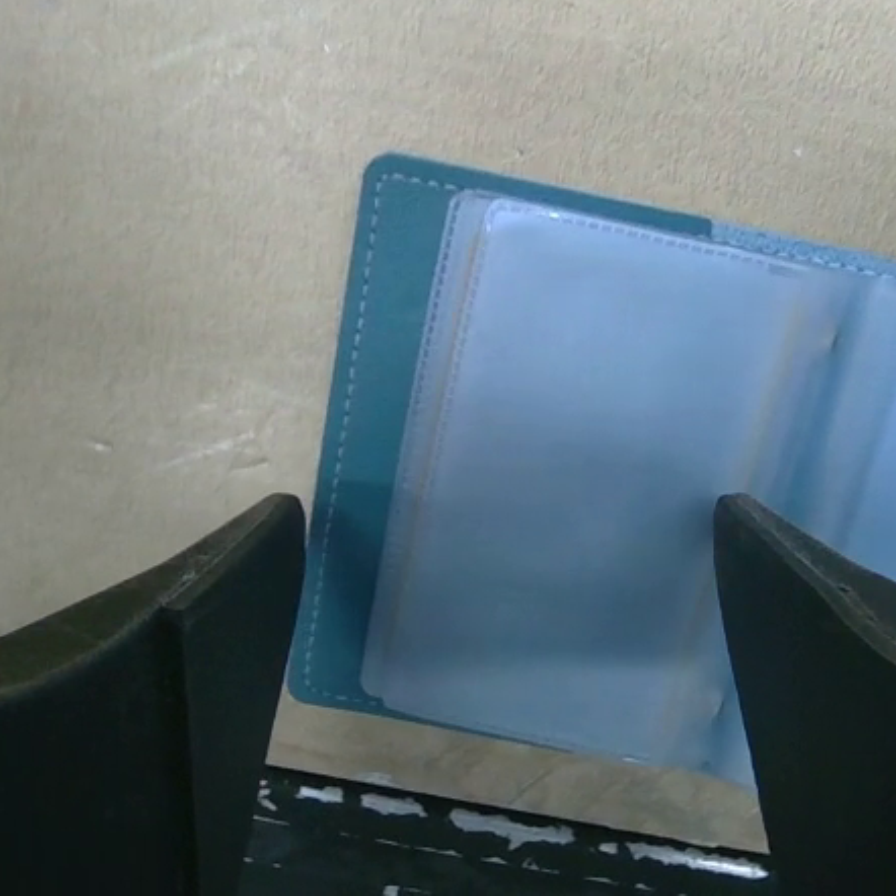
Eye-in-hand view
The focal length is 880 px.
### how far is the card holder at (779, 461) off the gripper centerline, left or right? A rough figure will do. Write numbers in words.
right five centimetres

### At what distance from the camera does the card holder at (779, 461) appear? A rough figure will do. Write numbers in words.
fifteen centimetres

